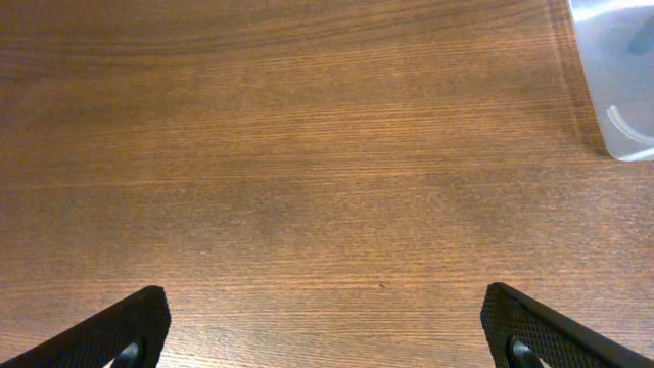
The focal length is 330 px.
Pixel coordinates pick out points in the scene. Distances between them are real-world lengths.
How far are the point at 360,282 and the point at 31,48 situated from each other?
1.182 ft

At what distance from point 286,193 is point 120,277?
13.3 cm

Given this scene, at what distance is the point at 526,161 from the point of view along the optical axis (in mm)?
202

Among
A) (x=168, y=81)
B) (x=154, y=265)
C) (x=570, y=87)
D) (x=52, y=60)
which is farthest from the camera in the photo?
(x=52, y=60)

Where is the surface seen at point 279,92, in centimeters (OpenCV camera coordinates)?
(-3.6, -6.8, 24.4)

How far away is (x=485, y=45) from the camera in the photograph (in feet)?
0.735

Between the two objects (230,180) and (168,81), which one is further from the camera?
(168,81)

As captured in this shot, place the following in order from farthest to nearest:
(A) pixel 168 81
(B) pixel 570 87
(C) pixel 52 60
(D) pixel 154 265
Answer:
(C) pixel 52 60 > (A) pixel 168 81 > (D) pixel 154 265 > (B) pixel 570 87

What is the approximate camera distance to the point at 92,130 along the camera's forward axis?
268 mm

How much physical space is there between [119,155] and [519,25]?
12.10 inches

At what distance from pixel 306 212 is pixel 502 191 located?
4.82 inches

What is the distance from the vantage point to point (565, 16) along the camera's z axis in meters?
0.219

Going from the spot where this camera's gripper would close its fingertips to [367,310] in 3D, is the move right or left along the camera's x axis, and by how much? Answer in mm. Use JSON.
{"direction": "right", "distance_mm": 25}

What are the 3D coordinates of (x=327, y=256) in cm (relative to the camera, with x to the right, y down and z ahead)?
(0.0, 4.5, 21.0)

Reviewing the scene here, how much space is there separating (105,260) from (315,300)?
6.19 inches

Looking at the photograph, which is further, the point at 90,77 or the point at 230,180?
the point at 90,77

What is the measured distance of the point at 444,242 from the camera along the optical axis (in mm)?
199

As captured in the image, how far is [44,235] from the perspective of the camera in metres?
0.252

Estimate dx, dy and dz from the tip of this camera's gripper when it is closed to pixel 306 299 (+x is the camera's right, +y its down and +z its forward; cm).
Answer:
(-1.3, 3.7, 11.1)

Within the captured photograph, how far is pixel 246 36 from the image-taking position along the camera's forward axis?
0.858 ft

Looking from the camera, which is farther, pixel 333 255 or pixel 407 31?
pixel 407 31

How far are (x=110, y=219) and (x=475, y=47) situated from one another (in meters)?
0.289

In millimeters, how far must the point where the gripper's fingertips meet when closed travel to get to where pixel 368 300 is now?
113

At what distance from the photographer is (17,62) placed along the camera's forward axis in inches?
11.87

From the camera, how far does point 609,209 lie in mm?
188

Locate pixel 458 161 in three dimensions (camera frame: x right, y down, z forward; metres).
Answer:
(0.082, -0.015, 0.209)

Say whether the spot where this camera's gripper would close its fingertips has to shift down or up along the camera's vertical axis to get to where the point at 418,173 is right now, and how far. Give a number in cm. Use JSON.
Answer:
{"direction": "up", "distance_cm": 4.1}
